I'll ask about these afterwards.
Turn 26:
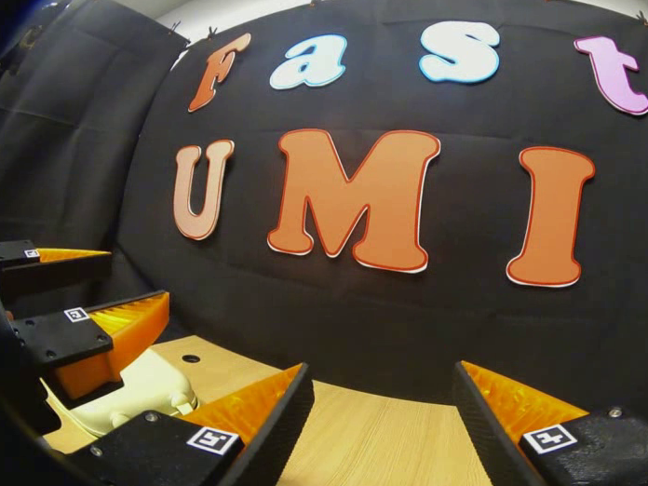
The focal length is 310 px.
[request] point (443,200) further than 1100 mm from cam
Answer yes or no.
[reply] no
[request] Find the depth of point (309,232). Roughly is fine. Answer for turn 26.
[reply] Around 639 mm.
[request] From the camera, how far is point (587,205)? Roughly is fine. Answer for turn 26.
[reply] Looks like 391 mm.
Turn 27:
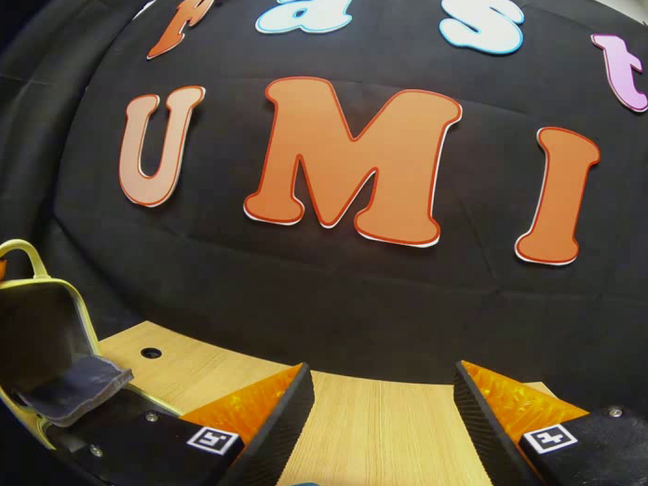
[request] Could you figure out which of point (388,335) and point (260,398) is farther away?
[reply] My answer is point (388,335).
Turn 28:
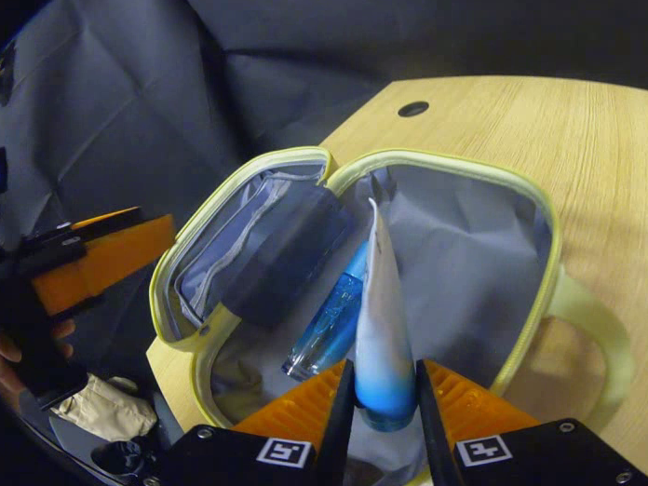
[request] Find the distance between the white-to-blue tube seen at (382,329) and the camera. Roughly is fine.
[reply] That's 121 mm.
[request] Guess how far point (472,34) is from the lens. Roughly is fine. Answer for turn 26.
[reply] Looks like 463 mm.
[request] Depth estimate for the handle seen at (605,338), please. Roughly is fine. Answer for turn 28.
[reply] Depth: 126 mm.
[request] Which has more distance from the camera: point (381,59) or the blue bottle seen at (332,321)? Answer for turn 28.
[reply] That would be point (381,59).
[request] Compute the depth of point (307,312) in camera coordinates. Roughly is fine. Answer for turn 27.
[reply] It's roughly 589 mm from the lens.
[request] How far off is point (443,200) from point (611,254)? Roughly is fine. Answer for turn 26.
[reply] That's roughly 366 mm.
